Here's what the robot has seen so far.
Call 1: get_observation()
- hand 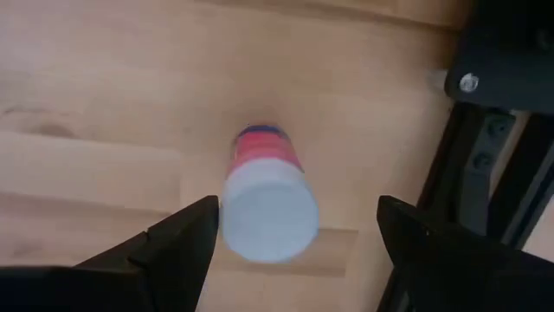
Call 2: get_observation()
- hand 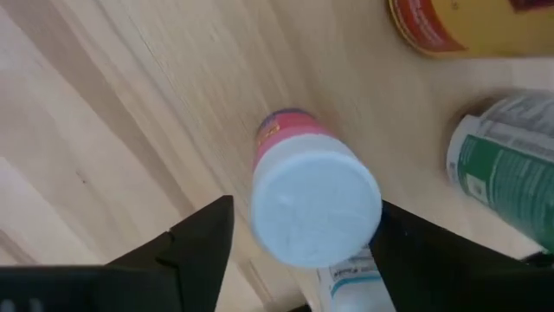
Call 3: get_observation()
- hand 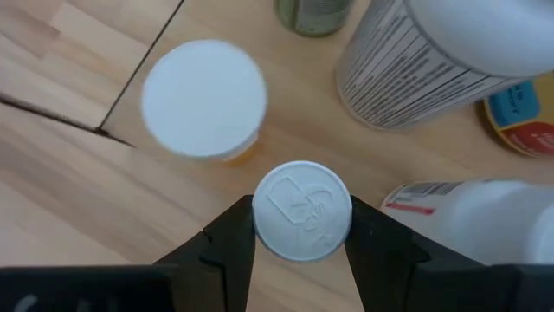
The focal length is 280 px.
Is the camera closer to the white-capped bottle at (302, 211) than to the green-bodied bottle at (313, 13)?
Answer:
Yes.
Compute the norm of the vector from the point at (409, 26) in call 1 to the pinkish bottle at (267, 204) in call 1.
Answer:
130mm.
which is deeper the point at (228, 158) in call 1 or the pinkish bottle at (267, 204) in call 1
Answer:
The point at (228, 158) in call 1.
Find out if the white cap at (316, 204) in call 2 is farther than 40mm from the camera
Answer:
Yes.
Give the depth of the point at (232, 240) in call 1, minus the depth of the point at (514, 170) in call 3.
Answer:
-66mm.
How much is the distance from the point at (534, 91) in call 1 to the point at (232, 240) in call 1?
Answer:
171mm.
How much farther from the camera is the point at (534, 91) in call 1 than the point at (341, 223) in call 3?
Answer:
53mm.
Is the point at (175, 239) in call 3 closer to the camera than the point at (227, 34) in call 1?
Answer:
No.
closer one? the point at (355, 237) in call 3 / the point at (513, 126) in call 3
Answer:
The point at (355, 237) in call 3.
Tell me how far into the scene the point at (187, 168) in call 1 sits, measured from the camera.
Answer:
180mm.
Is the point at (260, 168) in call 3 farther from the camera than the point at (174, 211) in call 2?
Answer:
No.
